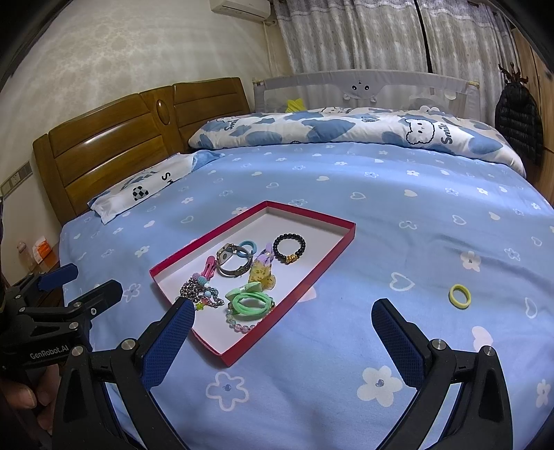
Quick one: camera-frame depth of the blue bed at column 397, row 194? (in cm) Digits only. 45.4
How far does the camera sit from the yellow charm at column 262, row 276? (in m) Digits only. 0.275
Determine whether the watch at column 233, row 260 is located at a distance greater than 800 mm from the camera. no
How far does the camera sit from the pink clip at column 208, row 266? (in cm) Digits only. 32.3
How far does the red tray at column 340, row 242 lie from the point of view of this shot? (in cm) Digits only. 31.1
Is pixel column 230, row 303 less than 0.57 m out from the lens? yes
